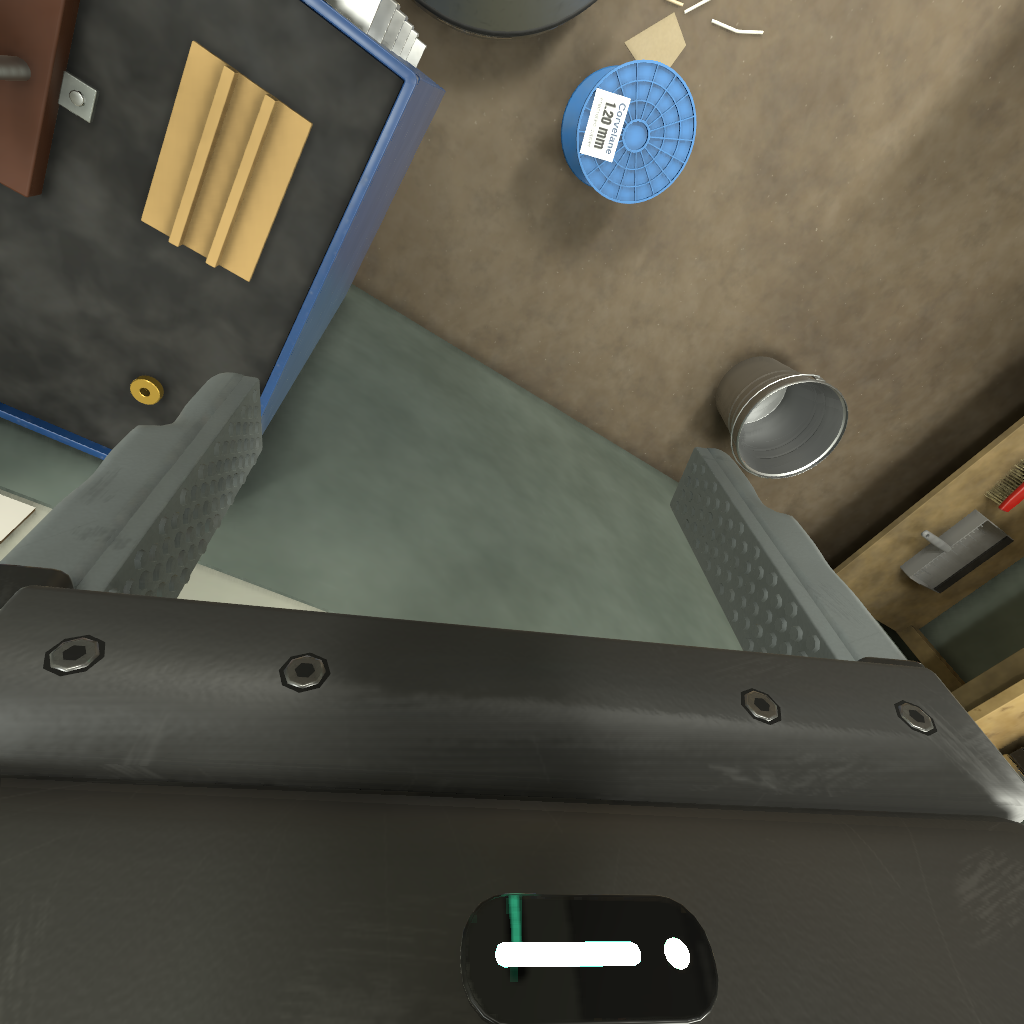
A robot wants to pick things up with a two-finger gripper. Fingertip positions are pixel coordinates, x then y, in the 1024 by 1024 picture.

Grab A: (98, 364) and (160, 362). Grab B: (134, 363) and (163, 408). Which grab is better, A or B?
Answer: B

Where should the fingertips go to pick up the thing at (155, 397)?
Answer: [[127, 367], [172, 404]]

